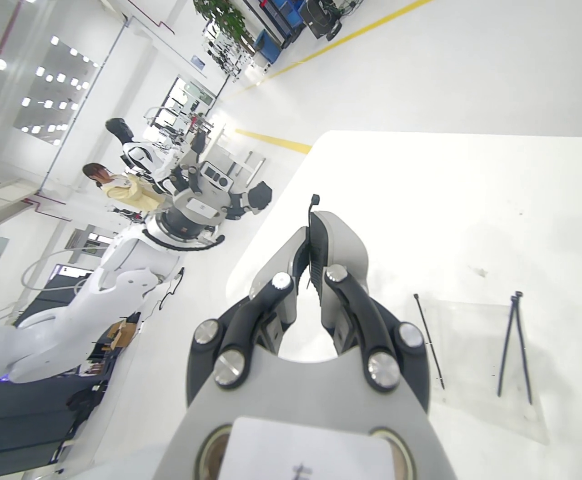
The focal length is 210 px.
From the camera's point of view, is the point at (521,364) or the point at (253,78) farther away?
point at (253,78)
Which is nearer to the camera, would you say: the point at (421,175) or the point at (449,302)?
point at (449,302)
Give me the depth of the point at (237,12). [m] Number only.
3.91
Kindly provide the distance between the point at (421,175) and the point at (237,12). [m] Number only.
5.60
